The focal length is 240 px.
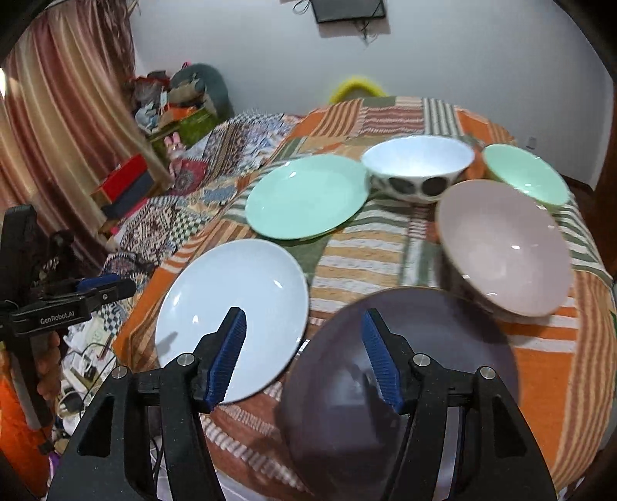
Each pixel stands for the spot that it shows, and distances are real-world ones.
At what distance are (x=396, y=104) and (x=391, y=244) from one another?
0.621m

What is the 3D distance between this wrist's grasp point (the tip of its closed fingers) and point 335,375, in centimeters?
7.1

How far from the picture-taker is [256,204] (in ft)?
1.152

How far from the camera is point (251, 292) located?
0.854ft

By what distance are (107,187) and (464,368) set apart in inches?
46.02

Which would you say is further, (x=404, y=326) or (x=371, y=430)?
(x=404, y=326)

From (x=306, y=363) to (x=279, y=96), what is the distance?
167.3 cm

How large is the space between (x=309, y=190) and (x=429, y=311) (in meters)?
0.247

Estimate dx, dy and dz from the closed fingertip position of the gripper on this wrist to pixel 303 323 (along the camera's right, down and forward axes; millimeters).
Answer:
(1, 23, 76)

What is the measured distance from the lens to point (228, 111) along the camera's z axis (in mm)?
1469

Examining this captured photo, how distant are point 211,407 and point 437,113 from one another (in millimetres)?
765

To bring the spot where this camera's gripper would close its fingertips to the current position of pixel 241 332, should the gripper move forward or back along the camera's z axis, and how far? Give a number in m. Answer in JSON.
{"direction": "back", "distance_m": 0.024}

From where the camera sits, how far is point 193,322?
25.1cm

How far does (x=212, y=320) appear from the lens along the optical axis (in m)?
0.251

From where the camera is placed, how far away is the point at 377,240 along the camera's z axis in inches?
9.38

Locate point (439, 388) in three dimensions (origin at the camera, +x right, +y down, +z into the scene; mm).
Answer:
(43, 42, 57)

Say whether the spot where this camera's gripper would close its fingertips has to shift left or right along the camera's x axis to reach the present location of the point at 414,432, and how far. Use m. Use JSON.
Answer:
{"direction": "right", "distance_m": 0.028}

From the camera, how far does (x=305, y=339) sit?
0.666 feet

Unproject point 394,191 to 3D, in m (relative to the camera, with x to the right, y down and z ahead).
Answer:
(0.106, -0.074, 0.253)

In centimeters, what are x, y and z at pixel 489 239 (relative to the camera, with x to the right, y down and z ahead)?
(20.5, -1.8, 20.1)

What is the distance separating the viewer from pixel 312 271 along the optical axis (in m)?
0.250

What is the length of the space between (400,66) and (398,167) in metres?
1.274

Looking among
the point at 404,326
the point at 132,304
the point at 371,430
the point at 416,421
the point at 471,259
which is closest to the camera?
the point at 416,421

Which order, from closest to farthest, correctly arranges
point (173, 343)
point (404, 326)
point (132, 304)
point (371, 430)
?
1. point (371, 430)
2. point (404, 326)
3. point (173, 343)
4. point (132, 304)

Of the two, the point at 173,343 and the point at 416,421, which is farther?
the point at 173,343

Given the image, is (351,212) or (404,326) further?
(351,212)

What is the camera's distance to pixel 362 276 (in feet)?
0.730
